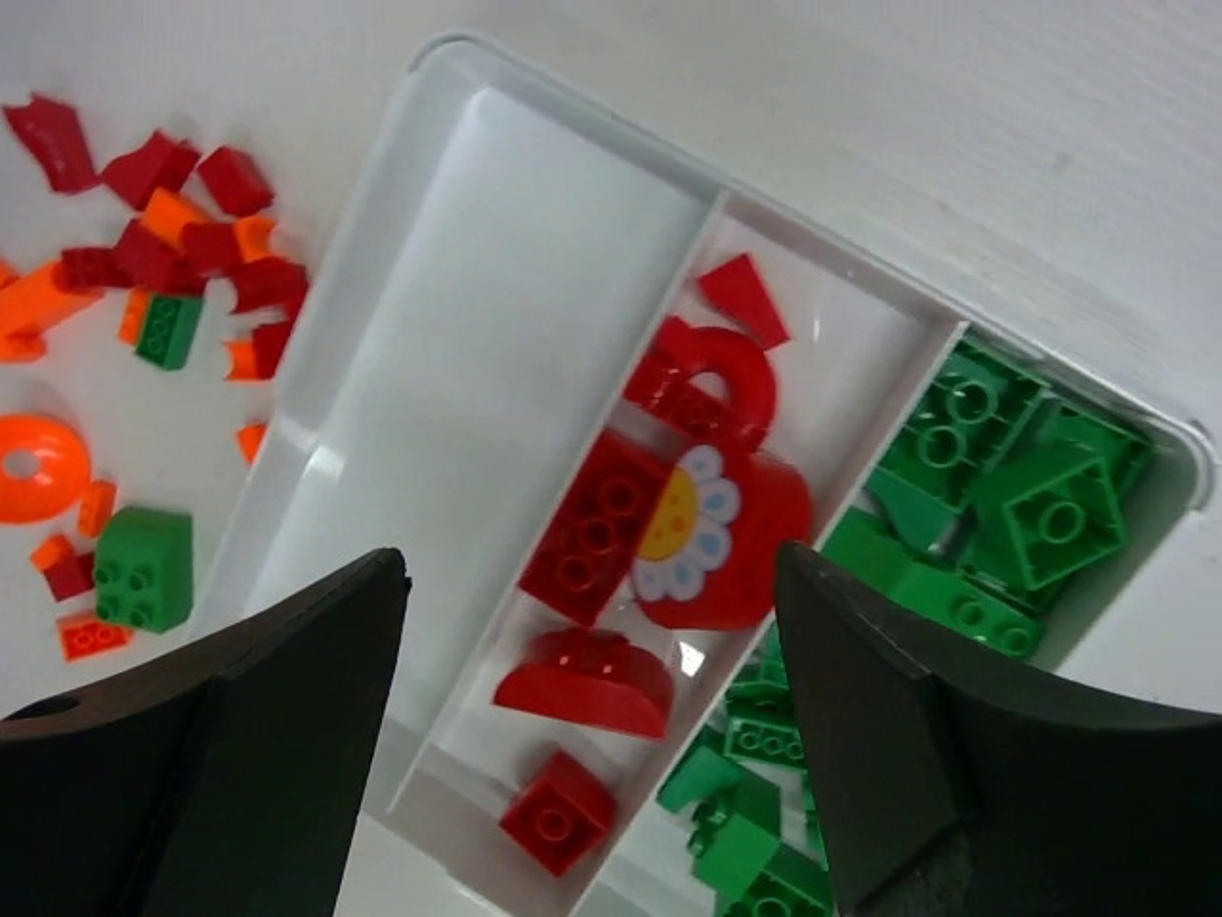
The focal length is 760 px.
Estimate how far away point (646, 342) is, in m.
0.238
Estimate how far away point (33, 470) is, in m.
0.319
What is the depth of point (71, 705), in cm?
7.6
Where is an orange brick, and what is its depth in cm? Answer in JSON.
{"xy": [96, 514], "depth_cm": 32.1}
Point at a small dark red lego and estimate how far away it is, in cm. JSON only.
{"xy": [562, 812], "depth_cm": 28.7}
